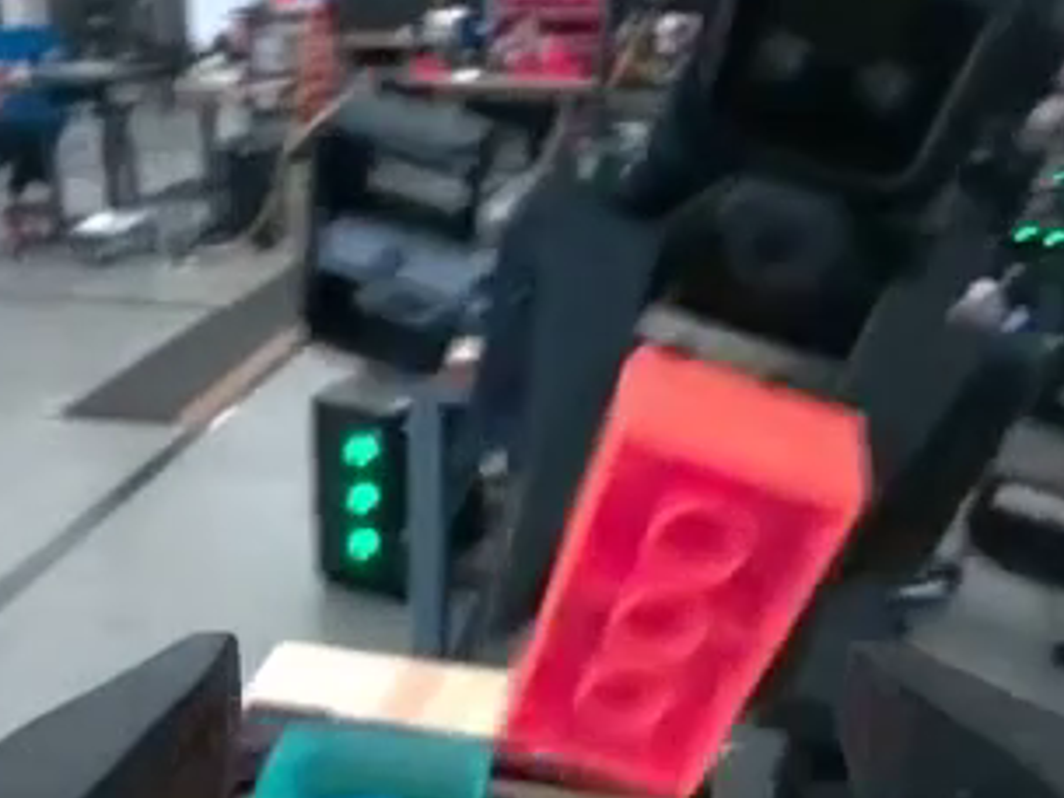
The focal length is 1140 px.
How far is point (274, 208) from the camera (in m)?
6.010
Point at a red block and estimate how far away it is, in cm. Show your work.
Position in the image: (726, 484)
Opposite edges: (563, 539), (791, 620)
Size in pixels = √((791 − 563)² + (620 − 539)²) = 242 px
True size ≈ 3.1 cm
Depth = focal length × true size ÷ size in pixels = 1140 × 3.1 ÷ 242 = 14.6 cm
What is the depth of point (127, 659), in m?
2.459
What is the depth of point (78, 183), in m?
6.095
